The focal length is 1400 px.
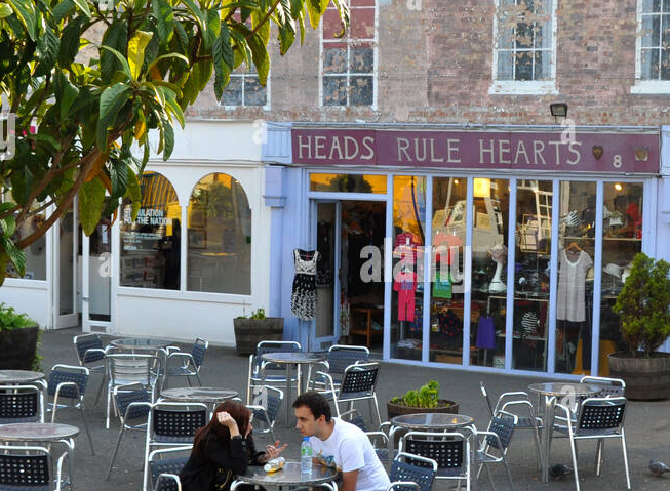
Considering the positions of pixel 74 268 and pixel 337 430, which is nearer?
pixel 337 430

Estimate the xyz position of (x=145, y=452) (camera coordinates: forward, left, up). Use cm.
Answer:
(1340, 181, -198)

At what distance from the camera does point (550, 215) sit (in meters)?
19.2

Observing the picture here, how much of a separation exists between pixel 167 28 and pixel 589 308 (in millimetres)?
13513

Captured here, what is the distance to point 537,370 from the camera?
19493 millimetres

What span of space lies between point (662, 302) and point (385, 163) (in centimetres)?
491

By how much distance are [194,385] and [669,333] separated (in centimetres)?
612

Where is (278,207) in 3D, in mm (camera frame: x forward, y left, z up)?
(21641, 864, 580)

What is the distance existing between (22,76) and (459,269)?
45.6ft

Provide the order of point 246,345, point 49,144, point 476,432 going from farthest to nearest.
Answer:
1. point 246,345
2. point 476,432
3. point 49,144

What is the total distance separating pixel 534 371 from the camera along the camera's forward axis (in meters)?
19.5

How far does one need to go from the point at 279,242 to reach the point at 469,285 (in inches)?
131

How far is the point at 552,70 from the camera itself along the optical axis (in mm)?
19204

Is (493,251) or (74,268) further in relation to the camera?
(74,268)

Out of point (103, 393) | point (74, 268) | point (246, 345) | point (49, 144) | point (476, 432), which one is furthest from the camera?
point (74, 268)

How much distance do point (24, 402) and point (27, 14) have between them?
24.9ft

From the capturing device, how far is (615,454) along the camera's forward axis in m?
14.3

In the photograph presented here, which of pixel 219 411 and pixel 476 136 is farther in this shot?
pixel 476 136

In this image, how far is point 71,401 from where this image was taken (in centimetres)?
1594

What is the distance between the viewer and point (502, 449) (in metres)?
11.8

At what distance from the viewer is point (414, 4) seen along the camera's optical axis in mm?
20336

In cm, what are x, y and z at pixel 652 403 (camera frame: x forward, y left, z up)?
(1739, -401, -199)

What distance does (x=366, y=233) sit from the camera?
21.3 metres
